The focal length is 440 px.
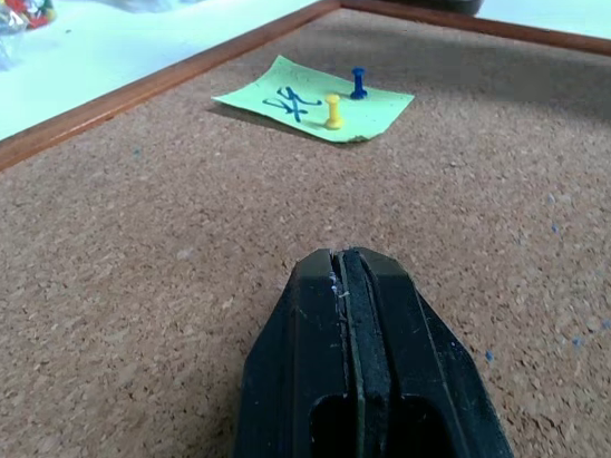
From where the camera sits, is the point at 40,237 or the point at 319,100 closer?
the point at 40,237

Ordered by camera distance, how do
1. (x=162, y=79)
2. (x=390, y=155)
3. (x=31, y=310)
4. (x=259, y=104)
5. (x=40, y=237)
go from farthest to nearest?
(x=162, y=79)
(x=259, y=104)
(x=390, y=155)
(x=40, y=237)
(x=31, y=310)

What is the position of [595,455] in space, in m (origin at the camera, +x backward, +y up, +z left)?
(-0.087, -0.045, -0.058)

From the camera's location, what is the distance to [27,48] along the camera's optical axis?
0.982ft

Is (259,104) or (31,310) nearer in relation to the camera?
(31,310)

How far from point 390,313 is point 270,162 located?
0.348 feet

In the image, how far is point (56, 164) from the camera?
17.0 centimetres

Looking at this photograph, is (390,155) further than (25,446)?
Yes

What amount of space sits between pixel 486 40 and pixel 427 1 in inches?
3.45

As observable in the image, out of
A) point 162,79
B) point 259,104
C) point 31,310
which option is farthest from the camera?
point 162,79

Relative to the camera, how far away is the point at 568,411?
0.093 meters

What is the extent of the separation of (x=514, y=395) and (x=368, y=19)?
0.862 ft

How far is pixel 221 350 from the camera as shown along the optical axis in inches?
4.18

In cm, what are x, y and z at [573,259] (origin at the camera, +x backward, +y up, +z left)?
(-12.5, -0.9, -7.6)

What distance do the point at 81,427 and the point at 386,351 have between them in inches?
2.80

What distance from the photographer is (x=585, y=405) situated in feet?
0.309

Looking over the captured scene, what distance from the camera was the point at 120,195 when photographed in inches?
6.04

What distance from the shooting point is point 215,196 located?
0.496ft

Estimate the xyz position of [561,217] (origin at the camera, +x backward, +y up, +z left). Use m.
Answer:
(-0.138, 0.003, -0.080)

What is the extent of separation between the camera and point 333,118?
0.594 feet

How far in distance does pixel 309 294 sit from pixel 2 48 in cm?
31.5

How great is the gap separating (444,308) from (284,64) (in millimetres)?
166

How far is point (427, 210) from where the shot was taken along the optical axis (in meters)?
0.142
